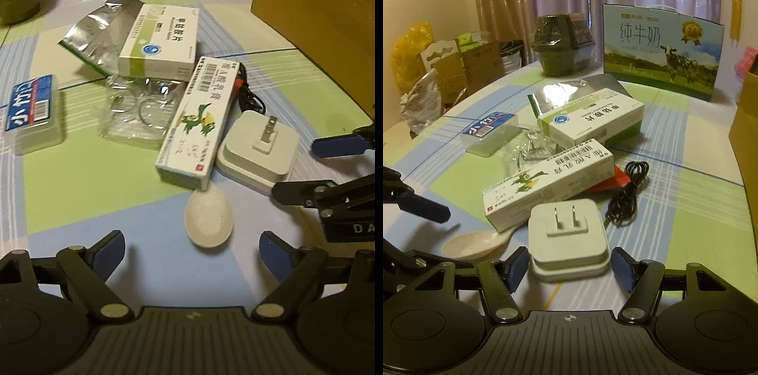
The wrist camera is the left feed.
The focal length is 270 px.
[request] what's the real distance the green dragon at (198, 122) to the white charger plug at (257, 150)
a: 5.1 centimeters b: 9.6 centimeters
[reply] a
[request] How big is the depth gap between the open cardboard box at (351, 33) and the white spoon at (208, 216)?
a: 3.6 centimeters b: 2.4 centimeters c: 1.5 centimeters d: 5.6 centimeters
[reply] d
[request] What distance separates the silver foil pouch at (95, 37) from the bigger white-green medicine box at (159, 40)?
a: 15.4 centimeters b: 57.9 centimeters c: 8.0 centimeters d: 29.9 centimeters
[reply] c
[request] checking depth order, the white charger plug at (257, 150) or the silver foil pouch at (95, 37) nearer the camera?
a: the silver foil pouch b: the white charger plug
[reply] b
[request] How far are the small blue-labelled case at (34, 112) and the white spoon at (208, 216) from each other?
a: 9.3 centimeters b: 18.0 centimeters
[reply] b
[request] From this vantage point, how far off is the spot at (189, 184)?
a: 11.5 centimeters b: 20.8 centimeters
[reply] b
[request] Order the small blue-labelled case at (34, 112) and the spot at (238, 110) by distance to the camera: which is closest?
a: the small blue-labelled case at (34, 112) b: the spot at (238, 110)
[reply] a
[request] I'd like the distance from the camera to the spot at (168, 37).
a: 23.8 centimeters b: 34.7 centimeters c: 11.1 centimeters d: 16.2 centimeters
[reply] a
